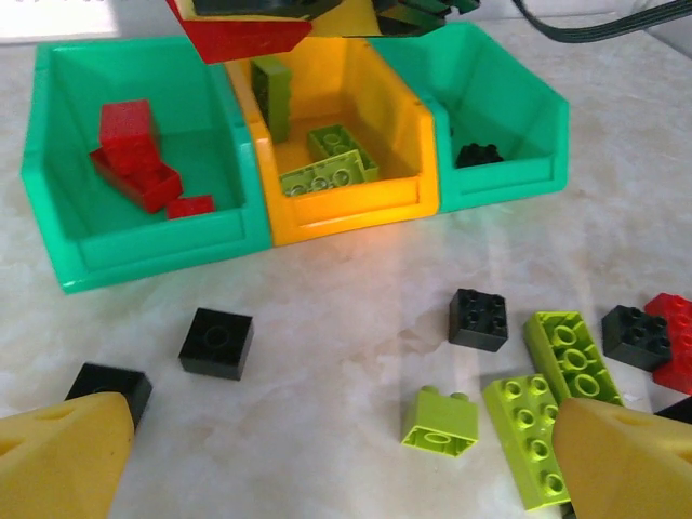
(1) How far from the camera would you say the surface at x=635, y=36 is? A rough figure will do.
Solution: 63 centimetres.
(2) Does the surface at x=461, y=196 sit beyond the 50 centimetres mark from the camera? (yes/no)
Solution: No.
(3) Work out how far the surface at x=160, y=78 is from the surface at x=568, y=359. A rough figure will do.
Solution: 35 centimetres.
